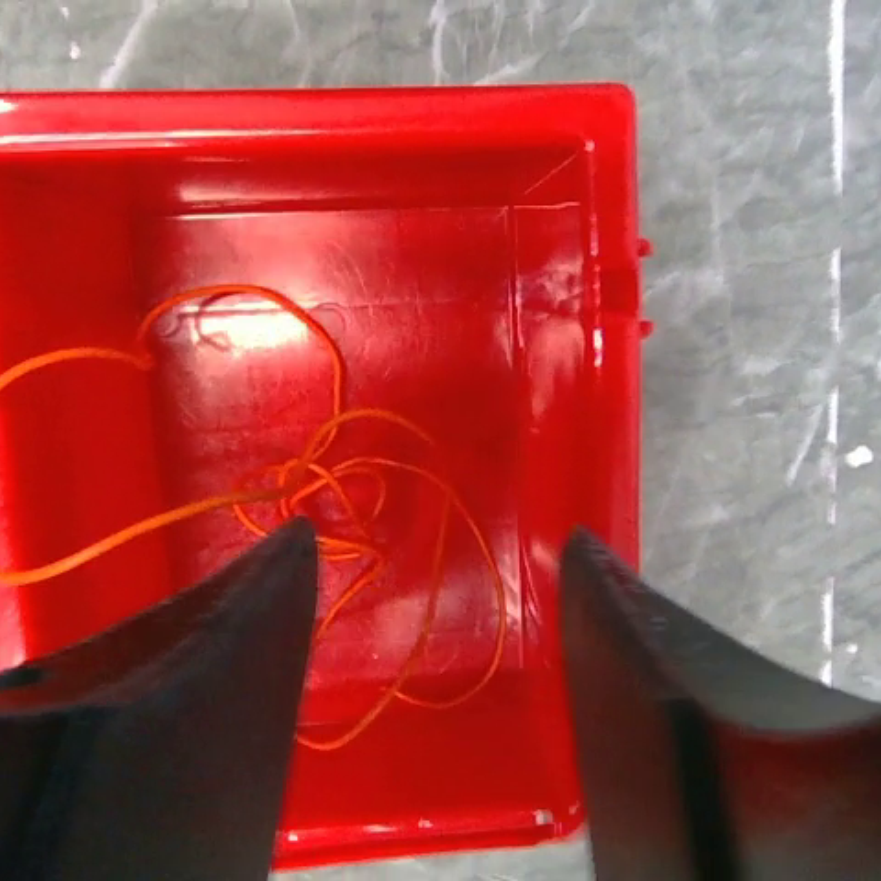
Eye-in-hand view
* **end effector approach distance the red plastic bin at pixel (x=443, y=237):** 0.093 meters
